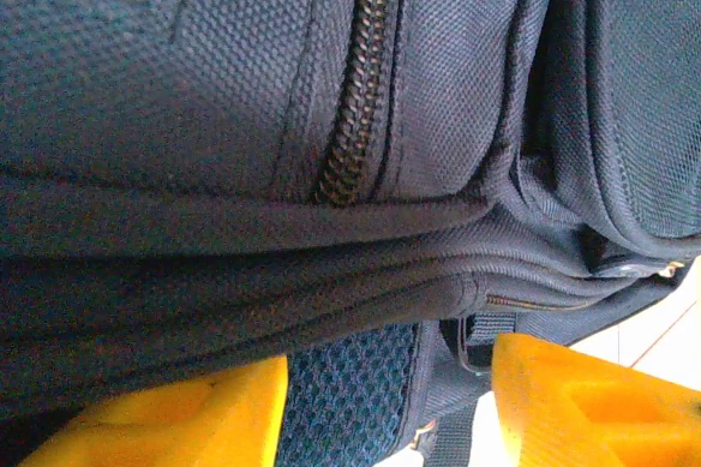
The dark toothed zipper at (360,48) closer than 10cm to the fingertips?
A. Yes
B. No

A

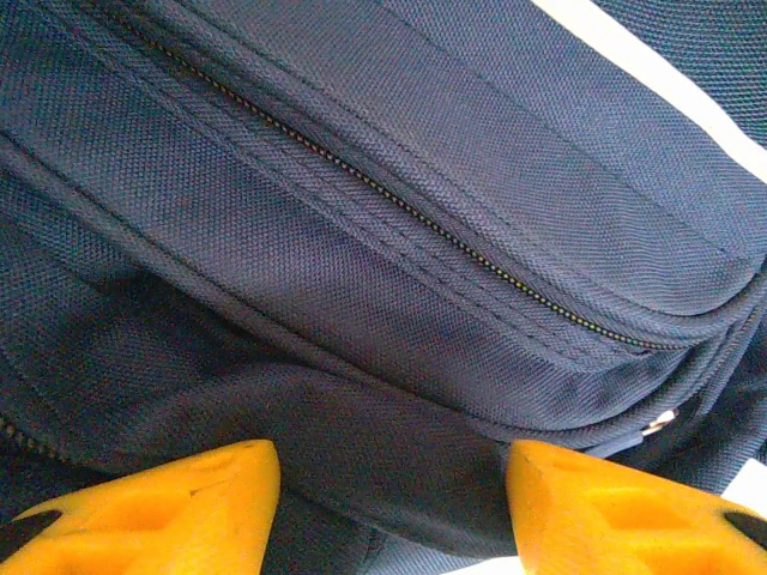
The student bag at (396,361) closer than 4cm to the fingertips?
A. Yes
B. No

A

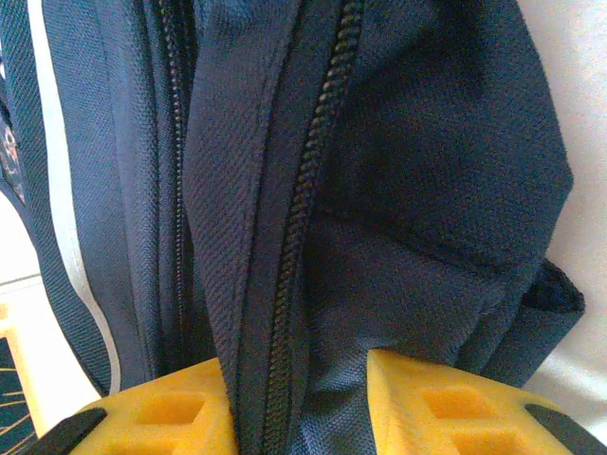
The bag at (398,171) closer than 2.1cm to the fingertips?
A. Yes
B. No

B

